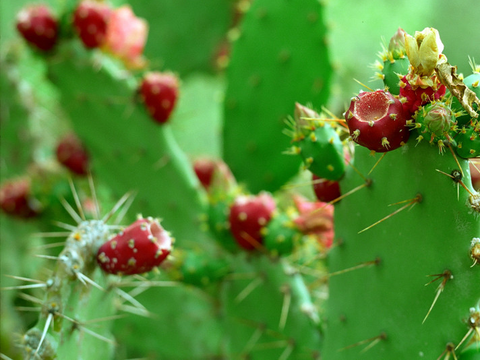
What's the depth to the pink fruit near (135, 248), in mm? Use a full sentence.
The camera is separated from the pink fruit near (135, 248) by 471 mm.
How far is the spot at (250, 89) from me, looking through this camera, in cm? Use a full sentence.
The spot at (250, 89) has a depth from the camera of 70.1 cm.
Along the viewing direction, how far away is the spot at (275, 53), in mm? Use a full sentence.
The distance from the camera to the spot at (275, 53) is 698 mm.
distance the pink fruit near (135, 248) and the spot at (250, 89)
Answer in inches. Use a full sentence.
The estimated distance from the spot at (250, 89) to the pink fruit near (135, 248) is 10.0 in.
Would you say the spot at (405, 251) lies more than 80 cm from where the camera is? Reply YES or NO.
NO
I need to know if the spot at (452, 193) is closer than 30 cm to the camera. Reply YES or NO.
NO
